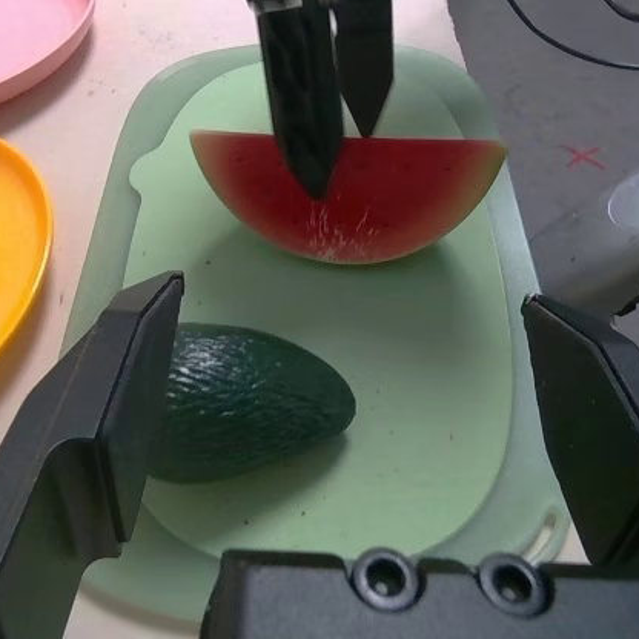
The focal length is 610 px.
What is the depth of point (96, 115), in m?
0.38
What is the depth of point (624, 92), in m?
1.49
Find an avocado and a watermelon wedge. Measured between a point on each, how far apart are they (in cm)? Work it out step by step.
Avocado: at (252, 400), depth ≈ 20.6 cm
Watermelon wedge: at (400, 192), depth ≈ 25.8 cm
Offset in the image plane ≈ 9.7 cm
Depth offset = 25.8 - 20.6 = 5.2 cm
Distance = √(offset in the image plane² + depth offset²) = √(9.7² + 5.2²) = 11.0 cm
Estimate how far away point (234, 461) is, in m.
0.21
